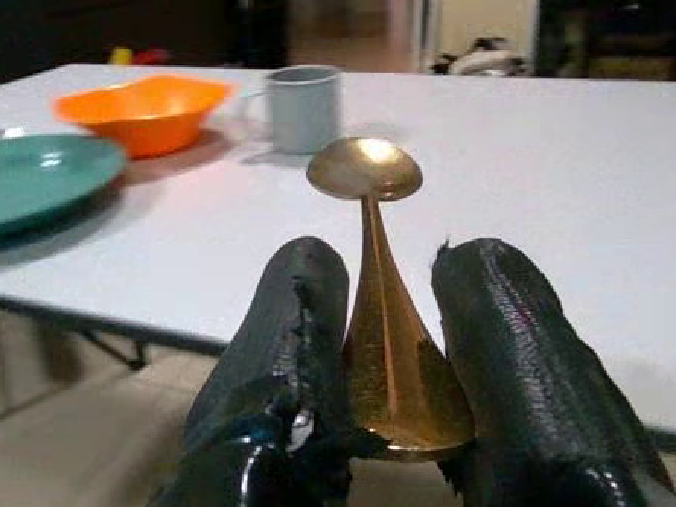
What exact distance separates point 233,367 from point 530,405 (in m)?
0.032

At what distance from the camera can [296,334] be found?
0.072 metres

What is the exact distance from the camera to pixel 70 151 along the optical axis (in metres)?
0.589

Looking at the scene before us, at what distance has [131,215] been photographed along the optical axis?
51.2 centimetres

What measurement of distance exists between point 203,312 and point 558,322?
1.069 feet

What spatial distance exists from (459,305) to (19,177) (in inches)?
23.43

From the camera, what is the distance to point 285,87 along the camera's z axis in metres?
0.583

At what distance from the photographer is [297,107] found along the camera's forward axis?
23.40 inches

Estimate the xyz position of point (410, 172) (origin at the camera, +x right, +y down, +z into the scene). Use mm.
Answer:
(16, -18, 138)

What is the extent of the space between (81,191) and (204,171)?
12.3 centimetres

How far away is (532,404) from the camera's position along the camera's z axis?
0.209 feet

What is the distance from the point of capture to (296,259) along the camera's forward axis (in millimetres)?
89

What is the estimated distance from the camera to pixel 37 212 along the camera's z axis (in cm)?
46.7

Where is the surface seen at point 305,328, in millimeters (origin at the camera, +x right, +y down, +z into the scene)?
(-4, 9, 73)

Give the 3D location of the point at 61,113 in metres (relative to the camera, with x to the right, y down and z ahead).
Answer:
(-0.287, -0.146, 0.634)

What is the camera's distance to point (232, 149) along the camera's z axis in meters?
0.642

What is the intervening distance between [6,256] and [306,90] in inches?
11.70

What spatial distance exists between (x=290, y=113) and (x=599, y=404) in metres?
0.562
